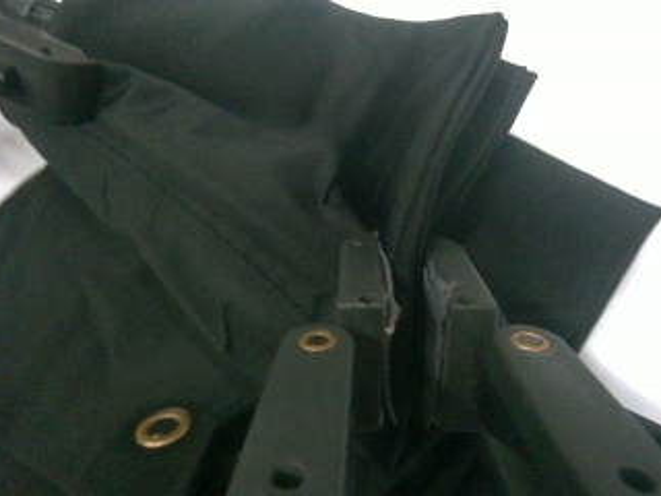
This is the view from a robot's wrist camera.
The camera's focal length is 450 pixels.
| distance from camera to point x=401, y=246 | 96mm. |
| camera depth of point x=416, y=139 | 107mm. |
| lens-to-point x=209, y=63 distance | 161mm. |
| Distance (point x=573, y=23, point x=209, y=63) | 139mm. |
